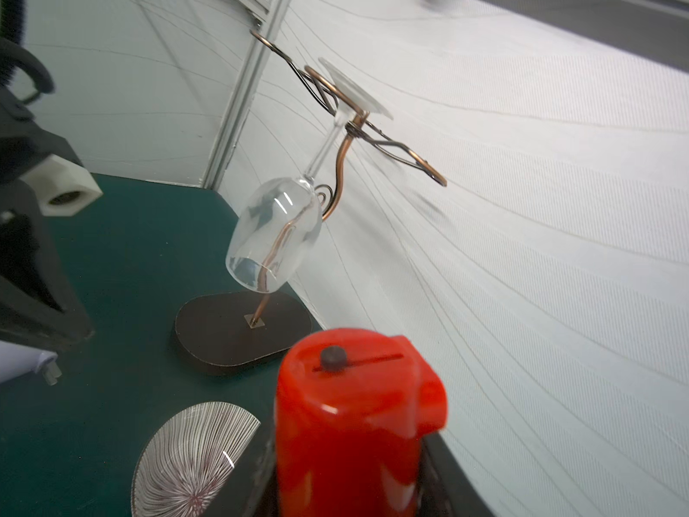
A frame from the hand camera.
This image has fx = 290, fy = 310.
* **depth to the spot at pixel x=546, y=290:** 37 cm.
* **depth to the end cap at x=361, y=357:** 8 cm.
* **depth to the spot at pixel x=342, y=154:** 33 cm.
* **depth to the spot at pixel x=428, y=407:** 7 cm.
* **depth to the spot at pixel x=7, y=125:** 11 cm.
